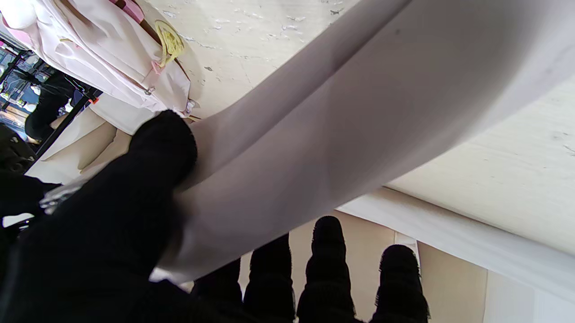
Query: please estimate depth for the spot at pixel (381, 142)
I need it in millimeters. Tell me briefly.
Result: From the lens, the spot at pixel (381, 142) is about 85 millimeters away.
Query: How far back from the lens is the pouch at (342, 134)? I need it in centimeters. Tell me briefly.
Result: The pouch at (342, 134) lies at roughly 9 centimeters from the camera.
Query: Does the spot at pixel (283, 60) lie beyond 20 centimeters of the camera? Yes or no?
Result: yes
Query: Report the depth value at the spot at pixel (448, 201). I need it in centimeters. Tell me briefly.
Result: In camera coordinates, the spot at pixel (448, 201) has a depth of 38 centimeters.
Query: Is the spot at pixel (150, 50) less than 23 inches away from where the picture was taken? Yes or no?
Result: yes
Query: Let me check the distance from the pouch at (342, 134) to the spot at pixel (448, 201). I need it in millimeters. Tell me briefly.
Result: distance from the pouch at (342, 134) to the spot at pixel (448, 201) is roughly 390 millimeters
